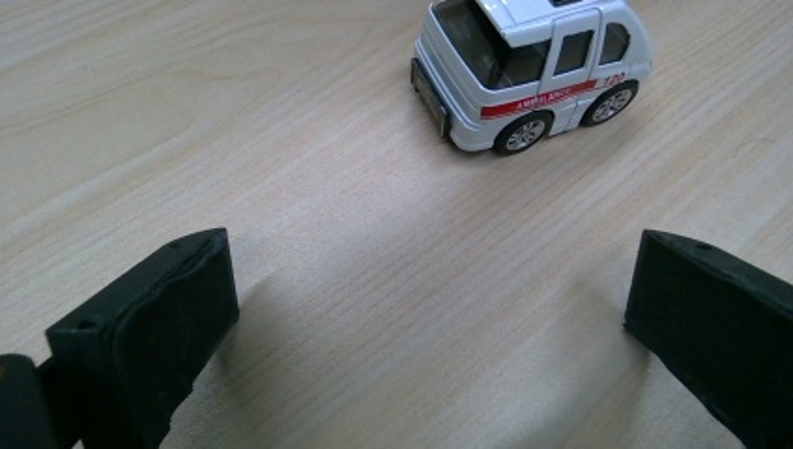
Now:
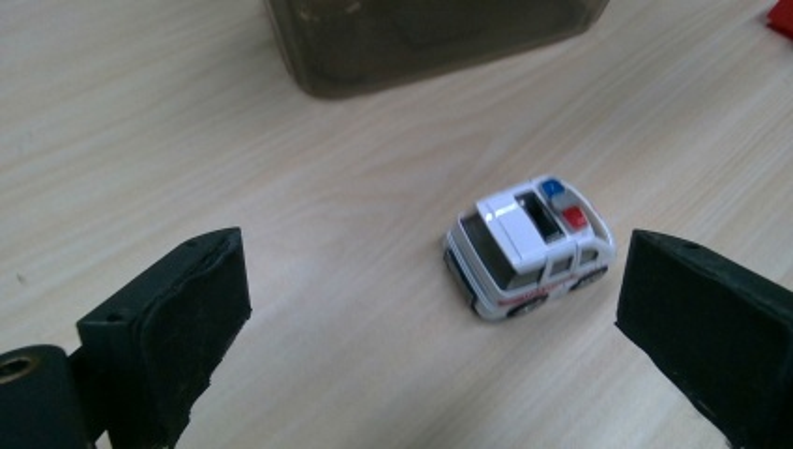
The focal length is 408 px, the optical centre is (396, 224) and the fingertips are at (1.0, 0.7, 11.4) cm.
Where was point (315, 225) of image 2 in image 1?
[246, 50]
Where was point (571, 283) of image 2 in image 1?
[586, 101]
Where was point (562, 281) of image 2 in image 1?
[573, 90]
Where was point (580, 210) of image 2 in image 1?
out of view
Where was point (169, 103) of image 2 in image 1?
out of view
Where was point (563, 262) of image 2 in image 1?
[578, 44]
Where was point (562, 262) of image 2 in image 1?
[575, 42]
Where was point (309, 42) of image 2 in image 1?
out of view
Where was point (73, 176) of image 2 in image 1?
out of view
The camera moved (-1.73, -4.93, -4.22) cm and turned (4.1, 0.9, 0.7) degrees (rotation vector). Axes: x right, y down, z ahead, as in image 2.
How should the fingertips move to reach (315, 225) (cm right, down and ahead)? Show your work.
Match in image 1: (246, 50)
Lens distortion: small
Corrected for the turn = (246, 50) rotated by (-4.1, -0.9, -0.7) degrees = (241, 84)
Shift in y = 84 − 225 = -141 px
Pixels from centre = 84 − 224 = -140 px
Depth = (focal length × move down − pixels from centre × move ahead) / shift = (408 × (-4.93) − (-140) × (-4.22)) / (-141) = (-2011.44 − 590.8) / (-141) = -2602.24 / (-141) = 18.5 cm
Right of the camera = (x − centre x) × depth / focal length = (315 − 396) × 18.5 / 408 = -3.7 cm
Down from the camera = (y − centre y) × depth / focal length = (225 − 224) × 18.5 / 408 = 0.0 cm
From the fingertips = (right, down, depth) − fingertips = (-3.7, 0.0, 18.5) − (1.0, 0.7, 11.4) = (-4.7, -0.7, 7.1) cm
Is that point where the fingertips would close? no
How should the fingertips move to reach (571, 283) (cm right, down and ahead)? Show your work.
Match in image 1: (586, 101)
Lens distortion: small
Corrected for the turn = (586, 101) rotated by (-4.1, -0.9, -0.7) degrees = (573, 131)
Shift in y = 131 − 283 = -152 px
Pixels from centre = 131 − 224 = -93 px
Depth = (focal length × move down − pixels from centre × move ahead) / shift = (408 × (-4.93) − (-93) × (-4.22)) / (-152) = (-2011.44 − 392.46) / (-152) = -2403.9 / (-152) = 15.8 cm
Right of the camera = (x − centre x) × depth / focal length = (571 − 396) × 15.8 / 408 = 6.8 cm
Down from the camera = (y − centre y) × depth / focal length = (283 − 224) × 15.8 / 408 = 2.3 cm
From the fingertips = (right, down, depth) − fingertips = (6.8, 2.3, 15.8) − (1.0, 0.7, 11.4) = (5.8, 1.6, 4.4) cm
Is that point where the fingertips would close? no
